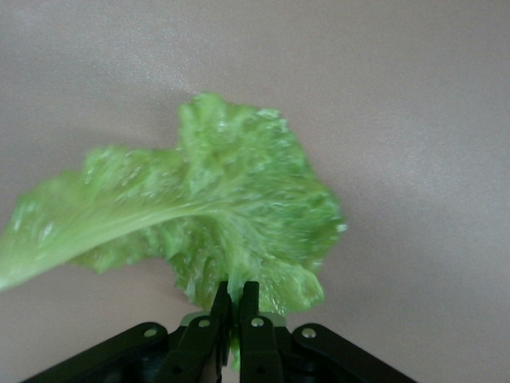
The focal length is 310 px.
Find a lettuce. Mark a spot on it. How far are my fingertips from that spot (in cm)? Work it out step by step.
Where the fingertips would meet: pixel (238, 311), depth ≈ 16.4 cm
Lettuce: pixel (231, 203), depth ≈ 14.2 cm
Ahead = object depth - fingertip depth = 14.2 - 16.4 = -2.2 cm
Right of the fingertips ≈ -0.2 cm
Down from the fingertips ≈ -5.8 cm
Total distance = sqrt(ahead^2 + right^2 + down^2) = sqrt((-2.2)^2 + (-0.2)^2 + (-5.8)^2) = 6.2 cm
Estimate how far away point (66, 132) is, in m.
0.166
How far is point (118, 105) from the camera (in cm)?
16.5
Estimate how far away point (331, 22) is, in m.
0.163
